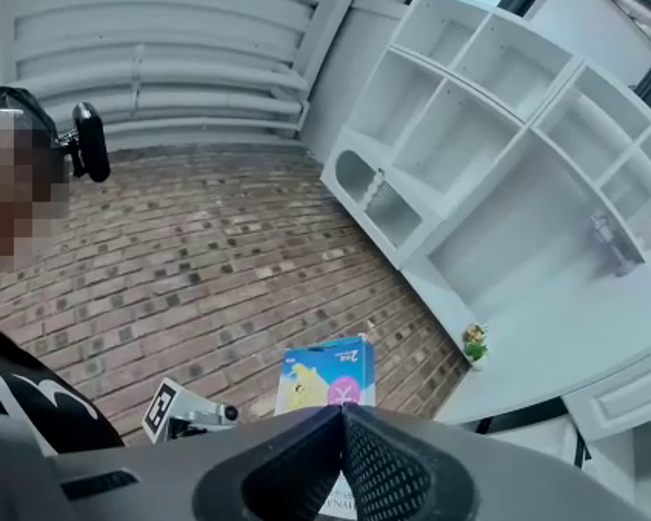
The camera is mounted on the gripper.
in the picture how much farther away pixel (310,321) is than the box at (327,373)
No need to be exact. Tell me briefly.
Something like 0.63 m.

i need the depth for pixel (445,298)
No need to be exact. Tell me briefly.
Depth: 0.96 m.

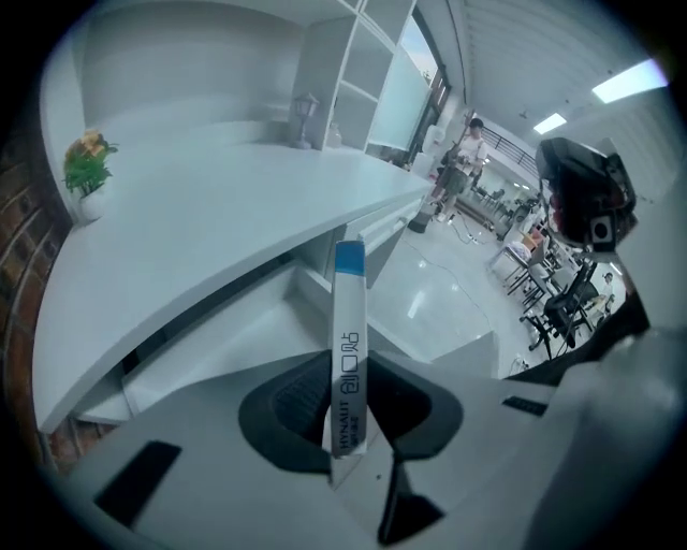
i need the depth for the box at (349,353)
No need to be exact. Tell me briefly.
Depth: 0.09 m.

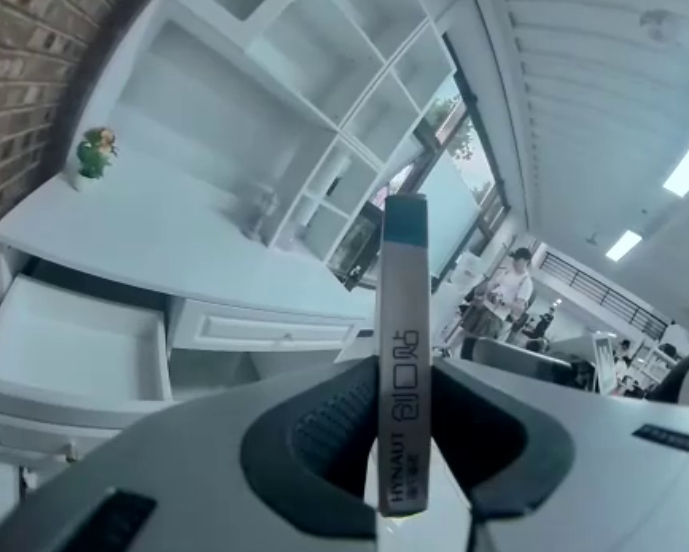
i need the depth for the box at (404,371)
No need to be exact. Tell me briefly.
Depth: 0.10 m.

